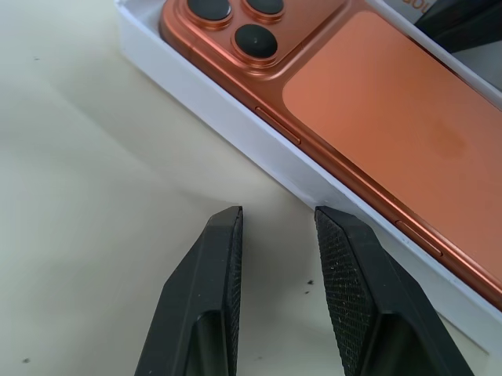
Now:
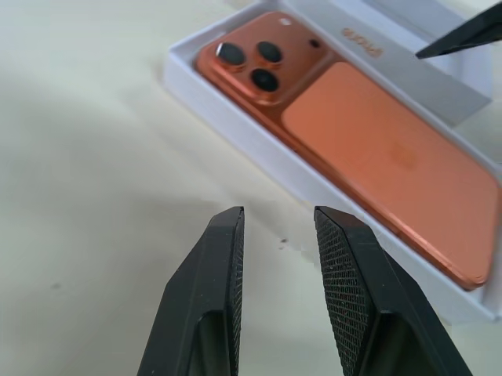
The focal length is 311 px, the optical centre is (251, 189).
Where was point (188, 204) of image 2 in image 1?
[160, 217]
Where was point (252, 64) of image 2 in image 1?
[240, 18]
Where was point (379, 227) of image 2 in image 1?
[417, 249]
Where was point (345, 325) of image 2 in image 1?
on the gripper
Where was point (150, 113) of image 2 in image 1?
[111, 93]
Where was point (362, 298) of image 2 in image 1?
on the gripper
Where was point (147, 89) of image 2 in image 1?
[106, 59]
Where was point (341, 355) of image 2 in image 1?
on the gripper
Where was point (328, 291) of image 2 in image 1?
on the gripper
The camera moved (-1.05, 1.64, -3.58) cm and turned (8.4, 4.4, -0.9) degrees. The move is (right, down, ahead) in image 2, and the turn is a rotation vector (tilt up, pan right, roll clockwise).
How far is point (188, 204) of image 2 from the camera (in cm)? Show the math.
Match in image 1: (160, 217)
Lens distortion: small
Corrected for the turn = (160, 217) rotated by (-8.4, -4.4, 0.9) degrees = (130, 264)
Shift in y = 264 − 204 = 60 px
Pixels from centre = 264 − 189 = 75 px
Depth = (focal length × move down − pixels from centre × move ahead) ÷ shift = (311 × 1.64 − 75 × (-3.58)) ÷ 60 = (510.04 − (-268.5)) ÷ 60 = 778.54 ÷ 60 = 13.0 cm
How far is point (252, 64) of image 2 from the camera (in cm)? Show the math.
Match in image 1: (240, 18)
Lens distortion: small
Corrected for the turn = (240, 18) rotated by (-8.4, -4.4, 0.9) degrees = (220, 72)
Shift in x = 220 − 252 = -32 px
Pixels from centre = 220 − 251 = -31 px
Depth = (focal length × move right − pixels from centre × move ahead) ÷ shift = (311 × (-1.05) − (-31) × (-3.58)) ÷ (-32) = (-326.55 − 110.98) ÷ (-32) = -437.53 ÷ (-32) = 13.7 cm
